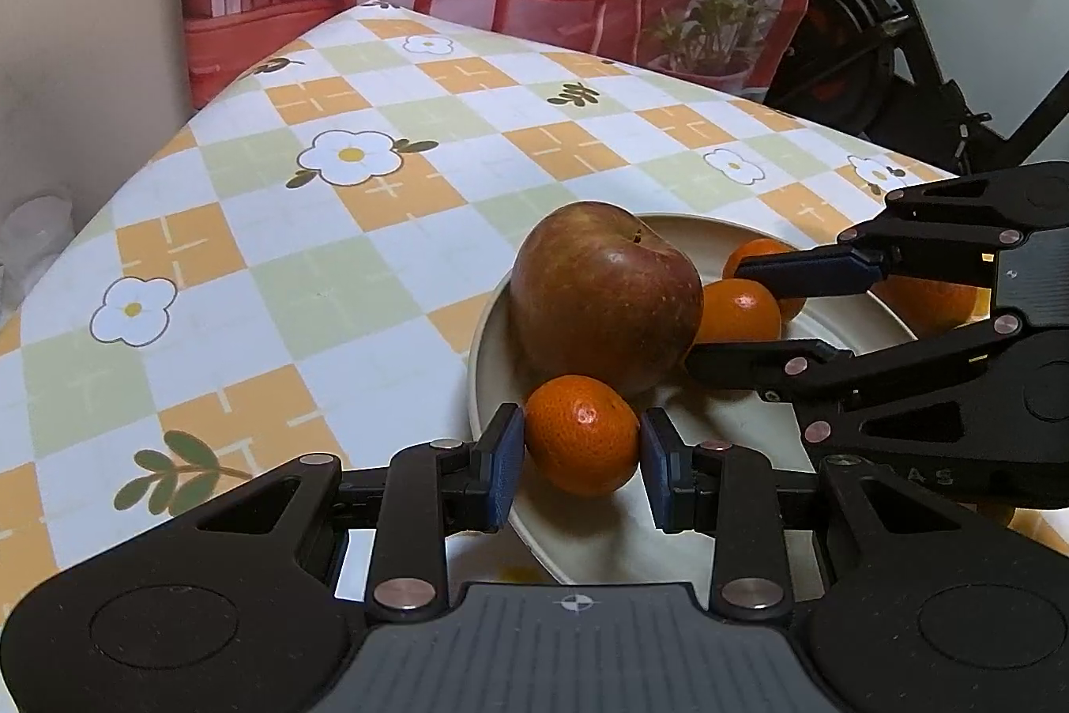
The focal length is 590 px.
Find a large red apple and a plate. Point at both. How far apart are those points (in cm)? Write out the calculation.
Large red apple: pixel (605, 299), depth ≈ 17.3 cm
Plate: pixel (610, 539), depth ≈ 16.4 cm
Difference in the image plane ≈ 7.1 cm
Depth difference = 17.3 - 16.4 = 0.9 cm
Straight-line distance = √(difference in the image plane² + depth difference²) = √(7.1² + 0.9²) = 7.2 cm
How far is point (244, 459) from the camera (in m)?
0.163
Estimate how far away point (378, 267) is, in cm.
23.9
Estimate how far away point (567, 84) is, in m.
0.418
